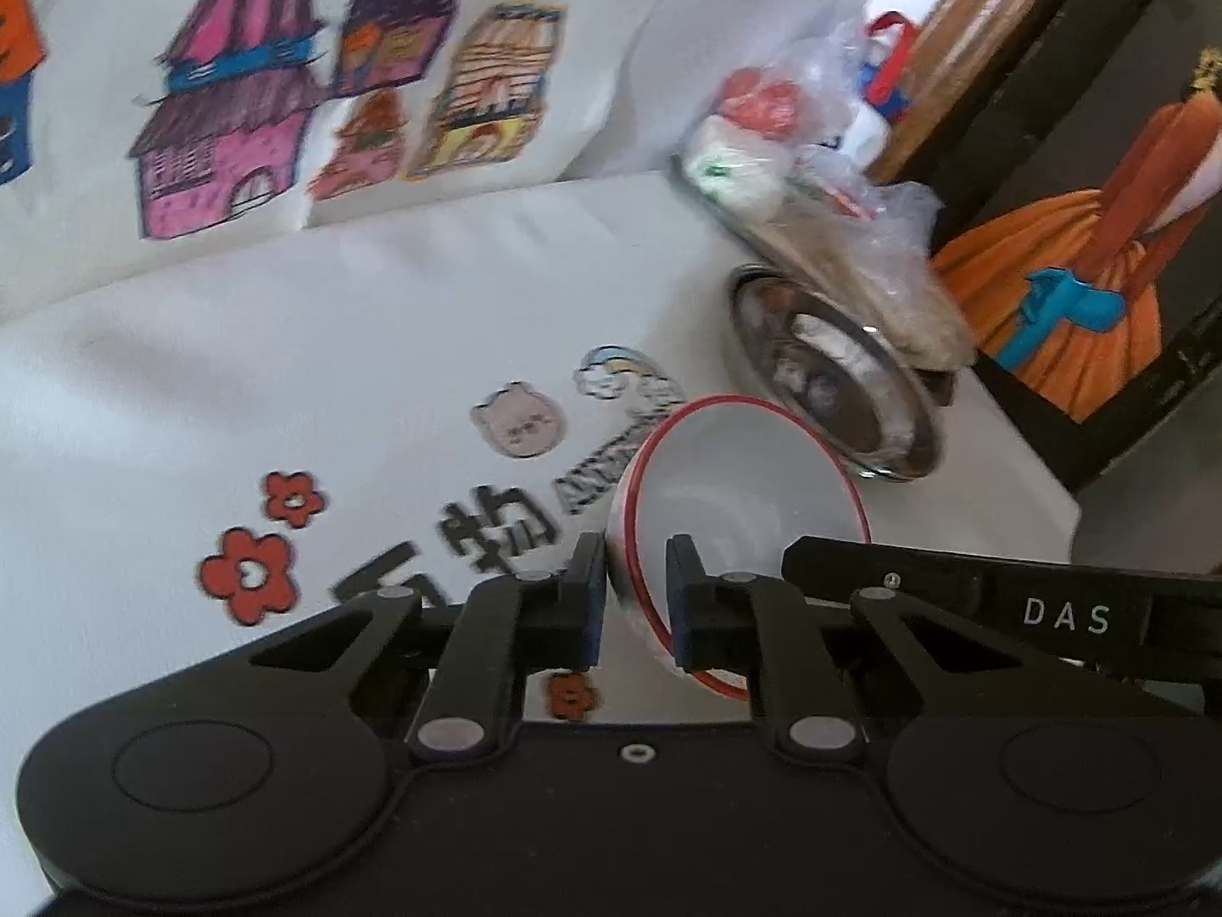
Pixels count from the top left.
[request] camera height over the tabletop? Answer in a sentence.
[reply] The camera is at 18.4 cm.
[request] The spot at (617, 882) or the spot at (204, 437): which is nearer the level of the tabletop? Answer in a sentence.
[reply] It's the spot at (204, 437).
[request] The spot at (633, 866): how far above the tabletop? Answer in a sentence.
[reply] It's 13.4 cm up.
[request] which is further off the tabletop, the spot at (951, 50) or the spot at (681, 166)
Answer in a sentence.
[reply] The spot at (951, 50) is higher.
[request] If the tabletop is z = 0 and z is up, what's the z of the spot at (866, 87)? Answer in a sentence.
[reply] It's 15.2 cm up.
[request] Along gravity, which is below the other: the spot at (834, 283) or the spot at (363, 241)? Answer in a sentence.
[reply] It's the spot at (363, 241).
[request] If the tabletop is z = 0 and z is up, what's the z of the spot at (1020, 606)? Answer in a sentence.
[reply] It's 9.4 cm up.
